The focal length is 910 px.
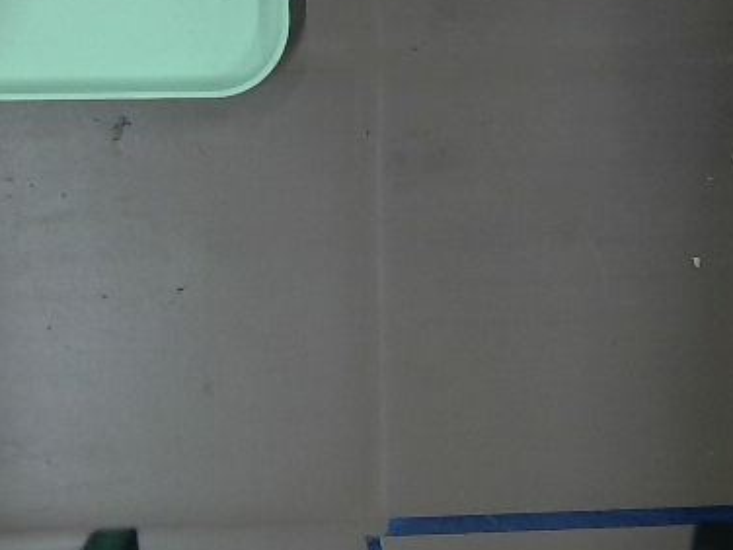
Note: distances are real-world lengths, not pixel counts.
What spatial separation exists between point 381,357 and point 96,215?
0.505 ft

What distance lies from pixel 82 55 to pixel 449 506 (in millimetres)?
285

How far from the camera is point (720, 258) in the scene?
0.45m

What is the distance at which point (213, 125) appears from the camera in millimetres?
421

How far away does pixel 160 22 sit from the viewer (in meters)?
0.41

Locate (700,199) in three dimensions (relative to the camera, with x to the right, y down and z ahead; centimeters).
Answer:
(16.1, -3.6, 44.1)

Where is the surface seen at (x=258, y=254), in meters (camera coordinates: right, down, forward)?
(-0.052, -0.010, 0.436)

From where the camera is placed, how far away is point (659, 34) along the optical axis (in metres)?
0.42

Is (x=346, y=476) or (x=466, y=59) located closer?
(x=466, y=59)

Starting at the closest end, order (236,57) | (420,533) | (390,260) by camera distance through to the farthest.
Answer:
(236,57) < (390,260) < (420,533)

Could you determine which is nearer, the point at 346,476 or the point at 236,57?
the point at 236,57

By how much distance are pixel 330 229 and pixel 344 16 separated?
0.10m

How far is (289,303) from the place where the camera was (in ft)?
1.45

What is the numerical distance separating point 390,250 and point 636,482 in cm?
17.6

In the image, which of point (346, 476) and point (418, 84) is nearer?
point (418, 84)

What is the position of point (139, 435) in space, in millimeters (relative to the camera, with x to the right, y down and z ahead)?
(-113, 80, 454)

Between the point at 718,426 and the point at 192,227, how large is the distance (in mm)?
282

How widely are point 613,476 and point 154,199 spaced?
10.57 inches

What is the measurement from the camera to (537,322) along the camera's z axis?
1.481ft

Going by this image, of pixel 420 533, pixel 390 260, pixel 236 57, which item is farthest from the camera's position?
pixel 420 533

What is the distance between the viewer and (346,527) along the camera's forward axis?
1.545 ft

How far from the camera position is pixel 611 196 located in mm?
439

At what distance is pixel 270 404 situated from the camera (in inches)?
17.87
